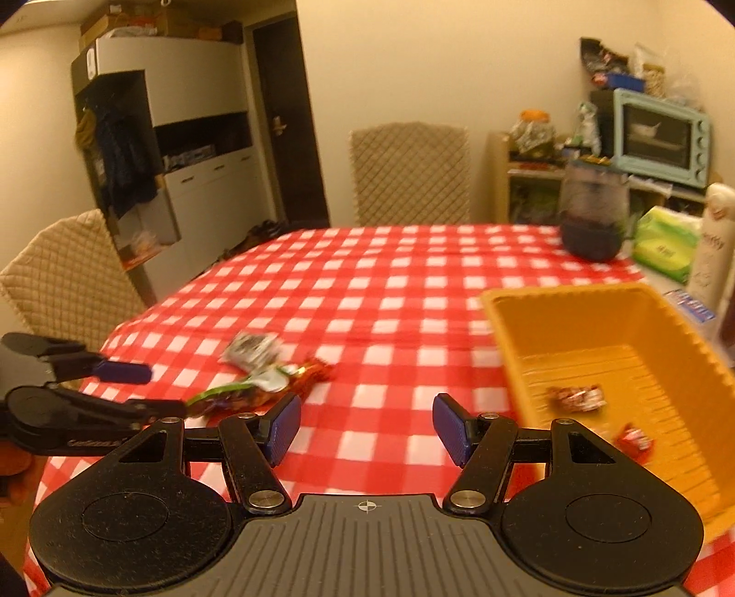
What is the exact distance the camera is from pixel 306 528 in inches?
1.94

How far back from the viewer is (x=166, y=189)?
6.304ft

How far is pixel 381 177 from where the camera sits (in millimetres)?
1166

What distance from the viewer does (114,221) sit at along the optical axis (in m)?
1.81

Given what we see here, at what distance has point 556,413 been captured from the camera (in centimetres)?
25.5

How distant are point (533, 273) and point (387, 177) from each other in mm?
846

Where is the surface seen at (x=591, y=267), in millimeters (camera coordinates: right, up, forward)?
(356, 79, 455)

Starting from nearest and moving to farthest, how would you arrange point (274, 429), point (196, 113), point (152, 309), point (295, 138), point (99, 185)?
point (274, 429)
point (152, 309)
point (99, 185)
point (196, 113)
point (295, 138)

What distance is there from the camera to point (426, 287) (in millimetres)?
462

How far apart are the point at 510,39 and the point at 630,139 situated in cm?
61.2

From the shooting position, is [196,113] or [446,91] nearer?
[446,91]

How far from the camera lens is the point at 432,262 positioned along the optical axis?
0.51 metres

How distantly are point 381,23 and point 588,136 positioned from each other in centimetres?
92.6

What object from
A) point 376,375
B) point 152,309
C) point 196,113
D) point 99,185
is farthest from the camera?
point 196,113

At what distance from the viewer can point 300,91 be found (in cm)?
258.8

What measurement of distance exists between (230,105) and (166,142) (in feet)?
2.45

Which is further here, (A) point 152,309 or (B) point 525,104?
(B) point 525,104

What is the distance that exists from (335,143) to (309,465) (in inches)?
55.40

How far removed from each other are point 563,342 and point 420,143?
100.6cm

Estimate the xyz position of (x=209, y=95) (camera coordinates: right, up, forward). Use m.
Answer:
(-1.256, 1.773, 2.114)

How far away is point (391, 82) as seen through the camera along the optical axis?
115.6 centimetres

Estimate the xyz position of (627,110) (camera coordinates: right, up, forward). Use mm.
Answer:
(866, 688, 731)
